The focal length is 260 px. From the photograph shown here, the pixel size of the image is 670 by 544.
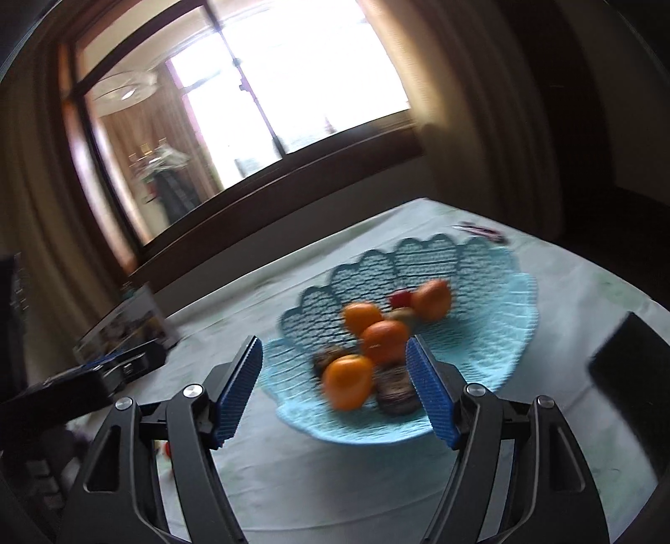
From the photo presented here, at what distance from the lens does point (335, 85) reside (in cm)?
74.7

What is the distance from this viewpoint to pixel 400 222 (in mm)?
472

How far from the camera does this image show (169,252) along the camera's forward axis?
2.526ft

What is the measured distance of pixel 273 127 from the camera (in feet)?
2.516

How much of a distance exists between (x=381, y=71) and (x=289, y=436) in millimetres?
1093

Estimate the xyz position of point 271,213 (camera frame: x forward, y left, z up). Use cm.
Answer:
(77.5, 18.8, 19.3)

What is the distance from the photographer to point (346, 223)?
813 millimetres

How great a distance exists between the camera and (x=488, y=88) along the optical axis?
0.524 meters

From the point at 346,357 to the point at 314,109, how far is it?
0.883 metres

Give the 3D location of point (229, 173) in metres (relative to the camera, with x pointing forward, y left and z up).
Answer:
(0.837, 0.376, 0.371)

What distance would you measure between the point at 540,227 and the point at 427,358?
103.2 cm

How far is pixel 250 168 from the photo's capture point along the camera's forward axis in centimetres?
84.1

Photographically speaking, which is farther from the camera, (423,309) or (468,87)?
(468,87)

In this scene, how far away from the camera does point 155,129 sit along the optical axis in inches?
47.65

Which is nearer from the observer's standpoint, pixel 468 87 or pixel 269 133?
pixel 468 87

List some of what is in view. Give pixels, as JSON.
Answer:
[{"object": "dark flat tablet", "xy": [628, 355]}]

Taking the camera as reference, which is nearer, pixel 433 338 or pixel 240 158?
pixel 433 338

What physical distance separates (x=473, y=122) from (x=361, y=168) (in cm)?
38.3
